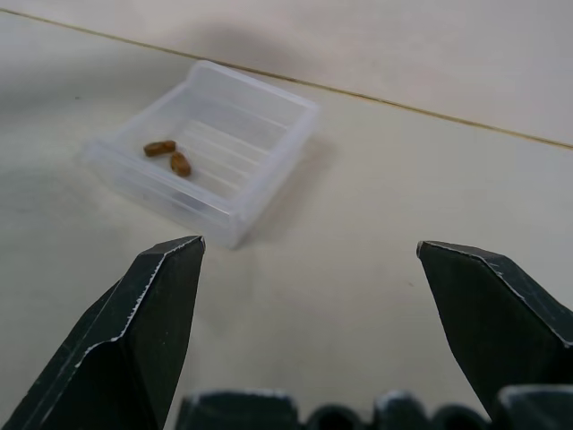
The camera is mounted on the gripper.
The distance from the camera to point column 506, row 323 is 67 millimetres.
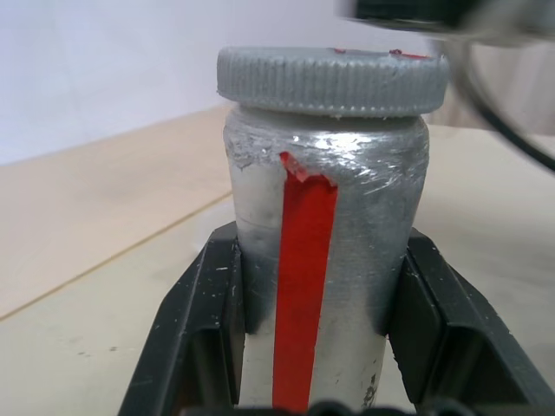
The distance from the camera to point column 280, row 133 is 61 millimetres.
